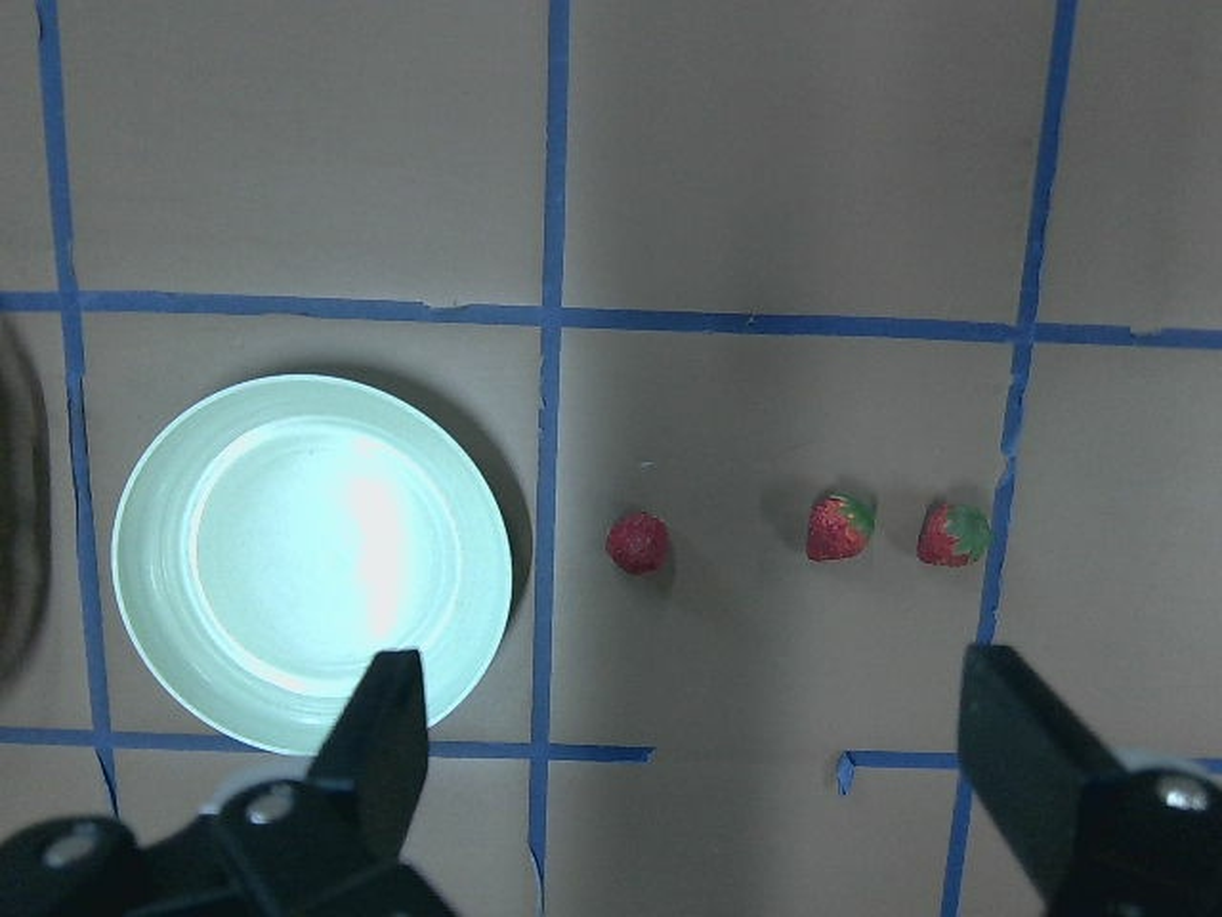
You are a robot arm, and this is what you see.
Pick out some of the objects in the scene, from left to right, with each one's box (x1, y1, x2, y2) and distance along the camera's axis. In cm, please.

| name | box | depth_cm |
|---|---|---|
| light green plate | [113, 374, 512, 755] | 45.6 |
| red strawberry | [605, 512, 670, 575] | 43.9 |
| red strawberry | [806, 493, 874, 562] | 43.6 |
| red strawberry | [918, 502, 991, 567] | 44.2 |

